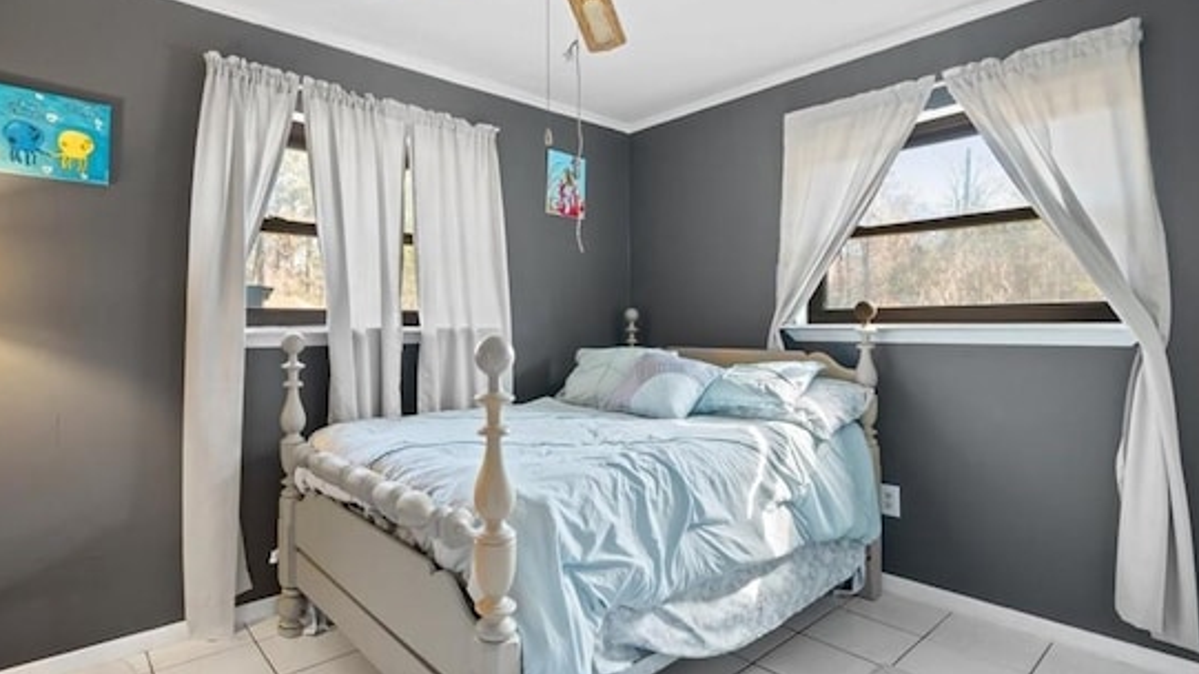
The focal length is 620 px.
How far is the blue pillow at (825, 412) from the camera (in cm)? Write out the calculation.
Endpoints: (853, 382), (817, 438)
Physical span ≈ 26.9 cm
Span in the image = √((853 − 817)² + (438 − 382)²) = 67 px
Depth = focal length × physical span ÷ span in the image = 620 × 26.9 ÷ 67 = 248.9 cm
